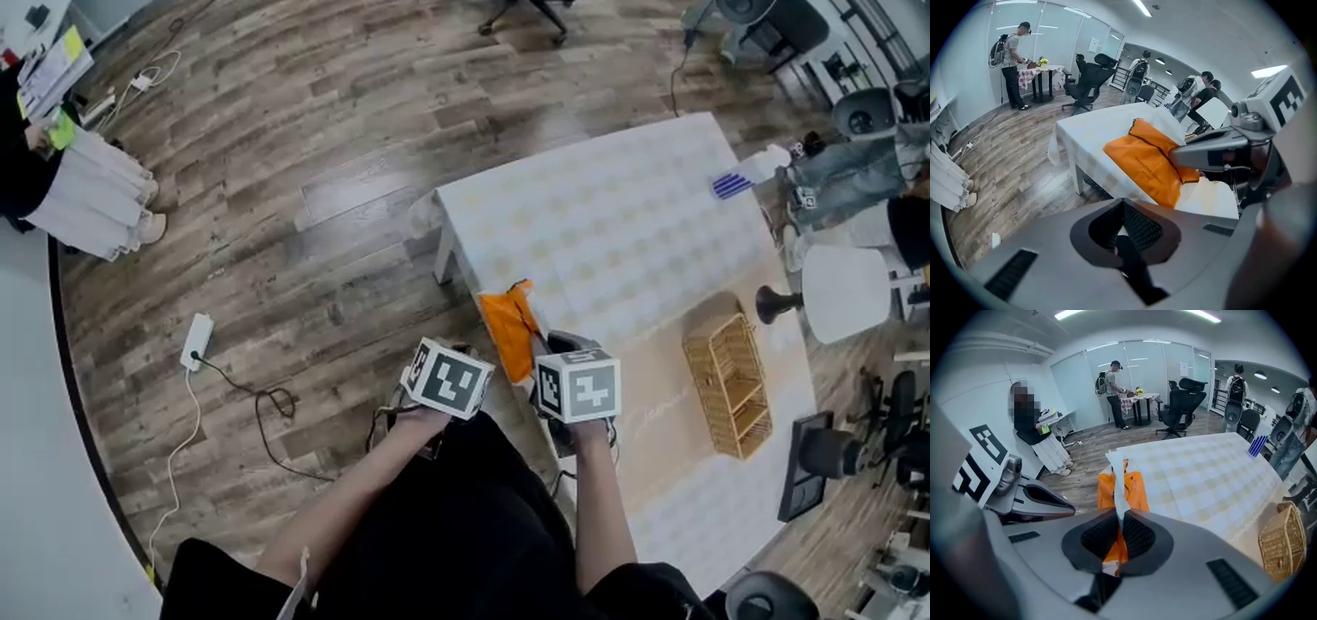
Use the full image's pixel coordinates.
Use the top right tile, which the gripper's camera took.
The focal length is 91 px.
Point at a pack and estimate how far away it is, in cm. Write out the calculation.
Position in the image: (1147, 160)
Endpoints: (1134, 182), (1174, 141)
Size in pixels = √((1174 - 1134)² + (182 - 141)²) = 57 px
True size ≈ 8.1 cm
Distance from the camera = focal length · true size / size in pixels = 91 · 8.1 / 57 = 12.9 cm
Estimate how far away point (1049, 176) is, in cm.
71.6
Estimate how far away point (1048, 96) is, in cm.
144.3
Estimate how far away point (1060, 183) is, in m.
0.725
